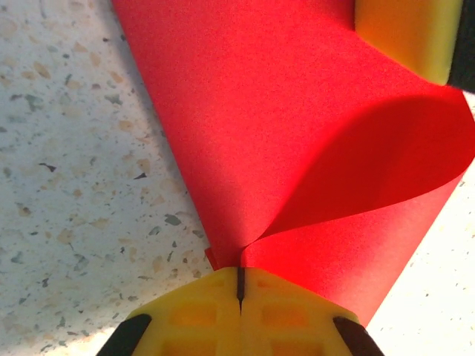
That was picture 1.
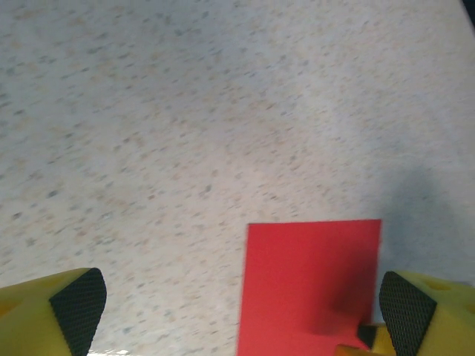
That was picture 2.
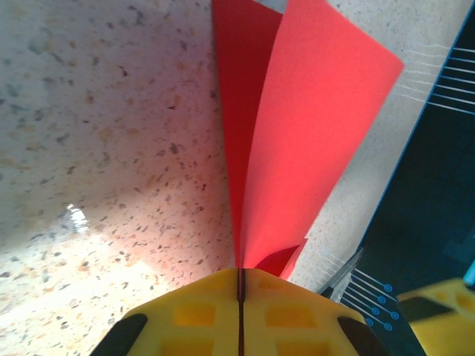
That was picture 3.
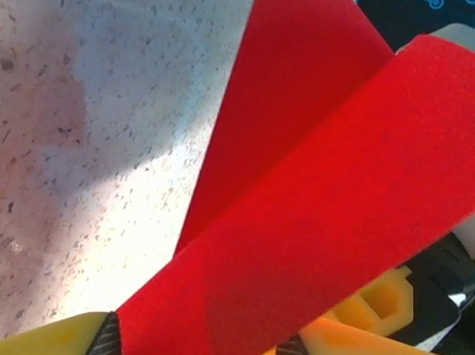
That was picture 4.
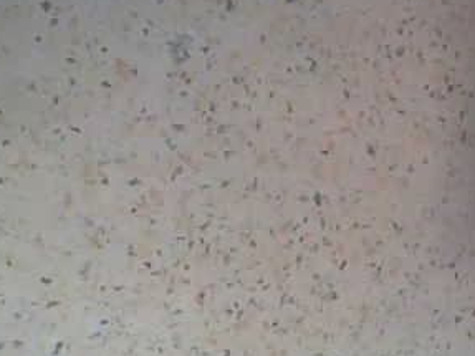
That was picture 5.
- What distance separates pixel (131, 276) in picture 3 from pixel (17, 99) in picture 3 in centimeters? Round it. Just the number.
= 8
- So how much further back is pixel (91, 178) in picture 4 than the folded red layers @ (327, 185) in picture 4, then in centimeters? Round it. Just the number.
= 7
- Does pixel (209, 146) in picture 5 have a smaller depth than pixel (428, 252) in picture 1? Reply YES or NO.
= NO
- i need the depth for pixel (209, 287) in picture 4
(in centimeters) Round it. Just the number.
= 9
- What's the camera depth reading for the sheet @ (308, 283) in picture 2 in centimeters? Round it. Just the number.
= 27
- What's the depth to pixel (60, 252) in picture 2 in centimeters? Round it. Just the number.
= 16
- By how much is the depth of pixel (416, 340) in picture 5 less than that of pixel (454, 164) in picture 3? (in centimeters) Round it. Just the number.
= 31
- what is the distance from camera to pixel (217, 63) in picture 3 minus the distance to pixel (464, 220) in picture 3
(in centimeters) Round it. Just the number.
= -47
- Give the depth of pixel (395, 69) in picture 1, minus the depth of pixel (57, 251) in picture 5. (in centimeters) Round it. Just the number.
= -9
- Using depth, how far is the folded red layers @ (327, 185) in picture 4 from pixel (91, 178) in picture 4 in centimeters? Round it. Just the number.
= 10
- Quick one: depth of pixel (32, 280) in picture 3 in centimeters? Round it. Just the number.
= 9
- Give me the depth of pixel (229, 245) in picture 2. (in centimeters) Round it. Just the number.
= 22
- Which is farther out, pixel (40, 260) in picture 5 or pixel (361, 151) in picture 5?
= pixel (361, 151) in picture 5
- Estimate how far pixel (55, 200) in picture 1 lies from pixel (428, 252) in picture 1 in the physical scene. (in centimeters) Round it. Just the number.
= 15
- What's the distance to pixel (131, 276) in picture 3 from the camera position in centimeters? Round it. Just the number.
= 12
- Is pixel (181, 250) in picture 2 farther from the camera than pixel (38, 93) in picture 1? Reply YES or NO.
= YES
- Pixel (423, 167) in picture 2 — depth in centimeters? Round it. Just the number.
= 39
